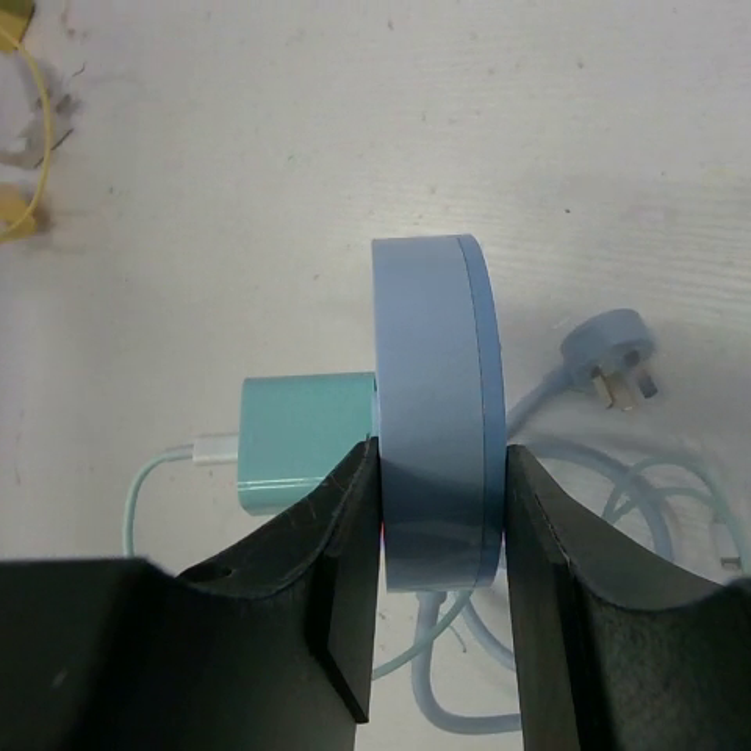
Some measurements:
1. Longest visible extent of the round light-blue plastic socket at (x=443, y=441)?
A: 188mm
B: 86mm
B
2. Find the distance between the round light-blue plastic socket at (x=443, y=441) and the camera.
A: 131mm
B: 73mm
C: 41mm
A
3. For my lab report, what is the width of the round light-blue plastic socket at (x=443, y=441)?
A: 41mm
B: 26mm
B
